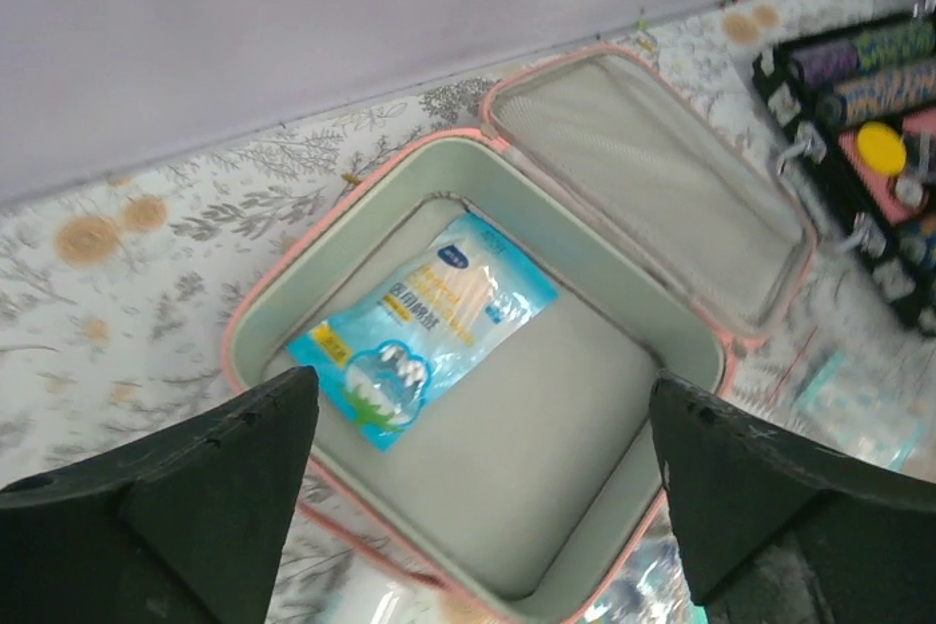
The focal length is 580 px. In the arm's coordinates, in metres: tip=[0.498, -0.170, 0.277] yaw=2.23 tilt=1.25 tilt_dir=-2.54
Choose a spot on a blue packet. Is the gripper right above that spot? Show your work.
Blue packet: at (391, 349)
Where the gripper would land: (417, 474)
Offset right in the picture ~ -0.022 m
Offset up in the picture ~ 0.078 m
Picture right, in the arm's axes = (cos(yaw), sin(yaw)) = (cos(2.23), sin(2.23)) = (-0.612, 0.790)
Picture up, in the arm's axes = (-sin(yaw), cos(yaw)) = (-0.790, -0.612)
Move = offset right * picture right + offset up * picture up = -0.022 * (-0.612, 0.790) + 0.078 * (-0.790, -0.612) = (-0.048, -0.065) m
Target = tip + move = (0.498, -0.170) + (-0.048, -0.065) = (0.450, -0.235) m
Length of the move = sqrt((-0.048)**2 + (-0.065)**2) = 0.081 m
Lined up (within 0.02 m)? 0.081 >= 0.02, so no
